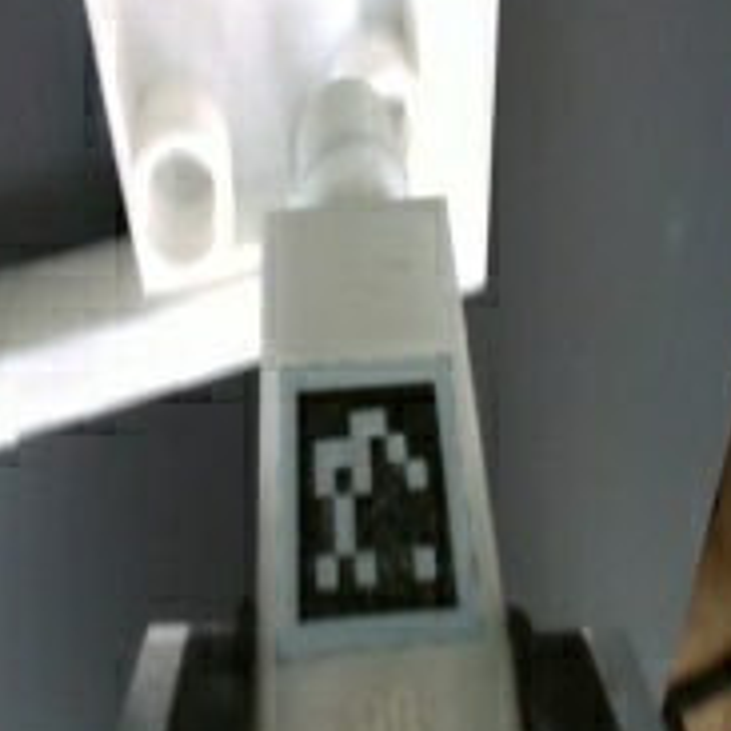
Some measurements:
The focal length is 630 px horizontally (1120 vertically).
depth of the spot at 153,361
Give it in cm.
approximately 22 centimetres

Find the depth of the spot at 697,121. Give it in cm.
approximately 27 centimetres

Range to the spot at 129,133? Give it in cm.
approximately 19 centimetres

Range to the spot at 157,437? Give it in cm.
approximately 27 centimetres

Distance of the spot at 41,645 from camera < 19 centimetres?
no

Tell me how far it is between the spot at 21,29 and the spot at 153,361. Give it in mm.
approximately 73 millimetres

